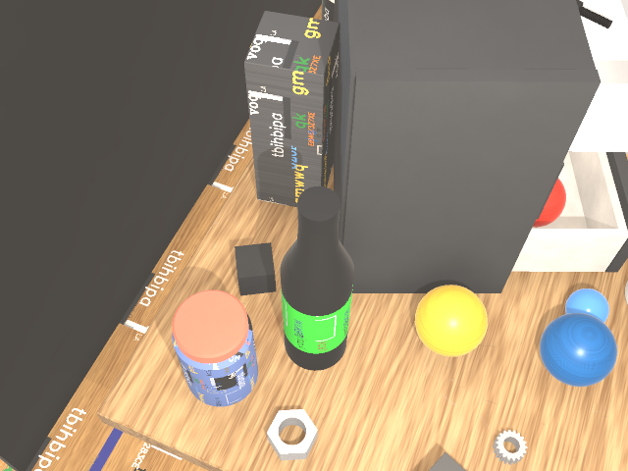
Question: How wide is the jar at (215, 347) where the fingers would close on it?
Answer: roughly 6 centimeters

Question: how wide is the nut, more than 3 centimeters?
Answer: yes

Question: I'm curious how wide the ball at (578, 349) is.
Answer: roughly 6 centimeters

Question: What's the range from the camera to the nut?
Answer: roughly 65 centimeters

